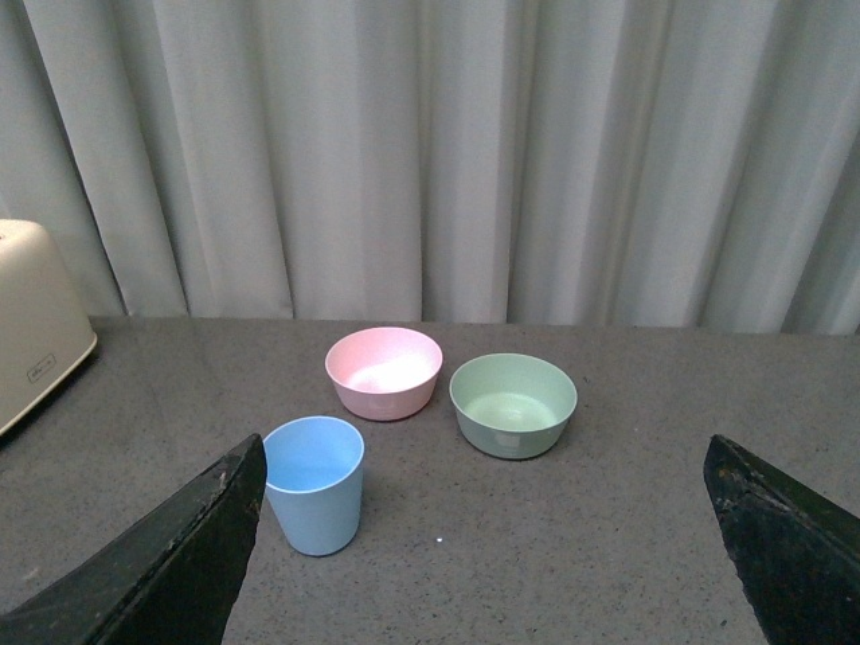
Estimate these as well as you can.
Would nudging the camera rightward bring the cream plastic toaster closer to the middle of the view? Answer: no
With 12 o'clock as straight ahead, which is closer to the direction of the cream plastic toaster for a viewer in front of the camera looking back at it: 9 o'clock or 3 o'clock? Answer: 3 o'clock
